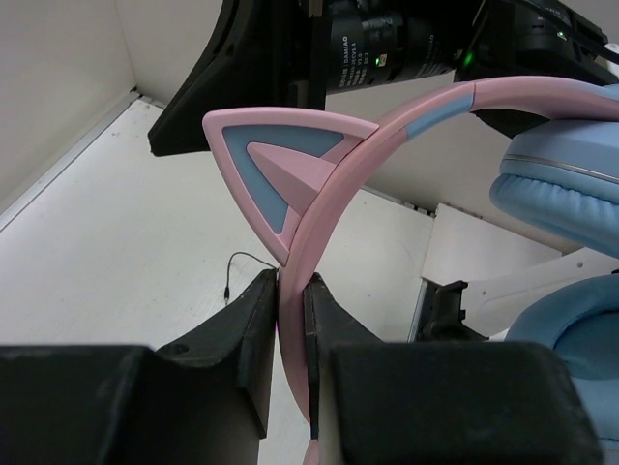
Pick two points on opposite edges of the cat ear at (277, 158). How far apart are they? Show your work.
True span ≈ 4.4 cm
Opposite edges: (210, 112), (321, 189)
Apparent span = √((321 - 210)² + (189 - 112)²) = 135 px
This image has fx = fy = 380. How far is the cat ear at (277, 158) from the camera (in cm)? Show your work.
Distance from the camera = focal length · true span / apparent span = 380 · 4.4 / 135 = 12.4 cm
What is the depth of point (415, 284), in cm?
70.2
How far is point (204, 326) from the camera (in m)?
0.09
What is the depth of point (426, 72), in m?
0.25
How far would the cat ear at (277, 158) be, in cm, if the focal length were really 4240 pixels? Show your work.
Distance from the camera = focal length · true span / apparent span = 4240 · 4.4 / 135 = 138.2 cm
